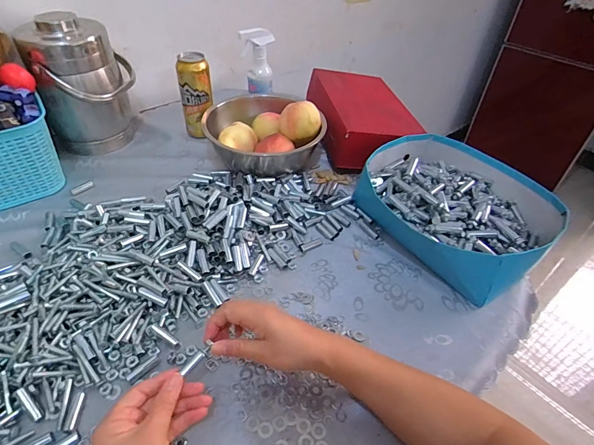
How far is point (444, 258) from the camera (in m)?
0.573
